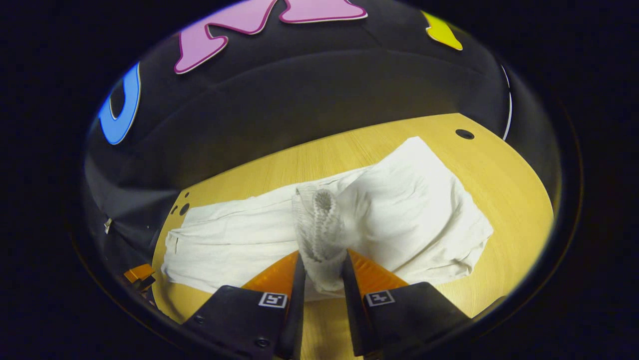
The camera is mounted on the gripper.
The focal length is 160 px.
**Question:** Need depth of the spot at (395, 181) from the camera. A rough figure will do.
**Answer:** 20 centimetres

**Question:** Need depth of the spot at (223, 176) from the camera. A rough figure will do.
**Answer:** 44 centimetres

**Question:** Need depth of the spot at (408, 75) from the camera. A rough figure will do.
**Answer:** 25 centimetres

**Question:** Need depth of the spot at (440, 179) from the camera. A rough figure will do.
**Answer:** 18 centimetres

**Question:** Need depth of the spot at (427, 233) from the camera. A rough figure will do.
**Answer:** 14 centimetres

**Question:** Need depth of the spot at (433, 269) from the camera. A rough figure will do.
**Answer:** 13 centimetres

